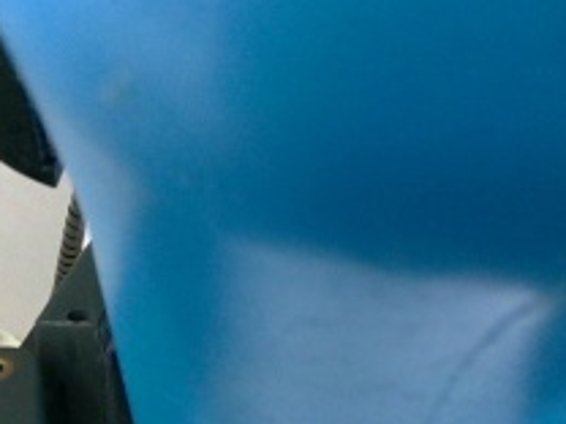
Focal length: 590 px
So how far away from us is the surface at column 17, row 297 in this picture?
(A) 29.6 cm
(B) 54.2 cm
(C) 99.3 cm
(C)
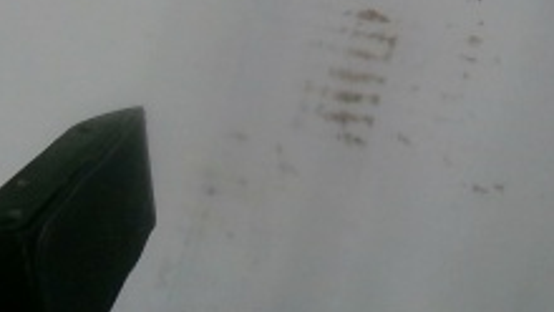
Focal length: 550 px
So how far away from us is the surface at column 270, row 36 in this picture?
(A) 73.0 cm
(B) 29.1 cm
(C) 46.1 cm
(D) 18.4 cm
(B)
